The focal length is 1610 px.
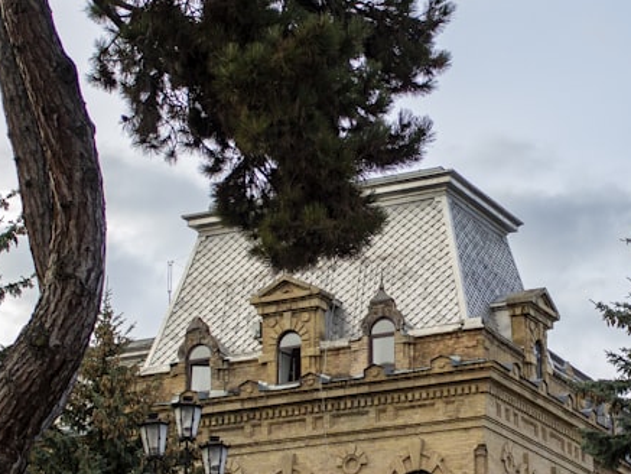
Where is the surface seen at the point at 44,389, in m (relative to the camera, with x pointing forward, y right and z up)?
(14.32, -2.38, -1.34)

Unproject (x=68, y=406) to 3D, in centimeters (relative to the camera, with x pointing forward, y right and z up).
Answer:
(2859, -433, -298)

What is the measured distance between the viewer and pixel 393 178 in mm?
41702

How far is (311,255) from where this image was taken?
52.3ft

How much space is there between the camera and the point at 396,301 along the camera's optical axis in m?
39.1

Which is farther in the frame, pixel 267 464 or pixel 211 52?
pixel 267 464

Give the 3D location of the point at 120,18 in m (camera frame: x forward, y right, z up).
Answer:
(17.23, -2.05, 2.31)

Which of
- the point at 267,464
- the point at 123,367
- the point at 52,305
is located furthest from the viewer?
the point at 267,464

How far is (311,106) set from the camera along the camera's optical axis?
594 inches

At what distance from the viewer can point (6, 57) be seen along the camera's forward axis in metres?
15.5

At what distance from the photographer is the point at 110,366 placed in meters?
28.6

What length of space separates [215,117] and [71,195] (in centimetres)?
249

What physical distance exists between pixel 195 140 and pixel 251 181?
0.77 meters

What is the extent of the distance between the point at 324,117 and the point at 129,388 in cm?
1421

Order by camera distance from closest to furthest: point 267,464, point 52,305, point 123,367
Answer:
1. point 52,305
2. point 123,367
3. point 267,464

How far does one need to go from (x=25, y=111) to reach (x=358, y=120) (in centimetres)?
328

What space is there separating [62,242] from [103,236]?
39cm

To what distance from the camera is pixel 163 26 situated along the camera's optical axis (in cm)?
1636

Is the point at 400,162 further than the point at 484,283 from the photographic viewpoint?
No

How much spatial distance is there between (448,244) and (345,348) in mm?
3823

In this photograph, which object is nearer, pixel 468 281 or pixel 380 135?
pixel 380 135

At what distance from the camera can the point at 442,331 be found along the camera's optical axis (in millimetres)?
37452

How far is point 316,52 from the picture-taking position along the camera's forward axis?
15.0 meters
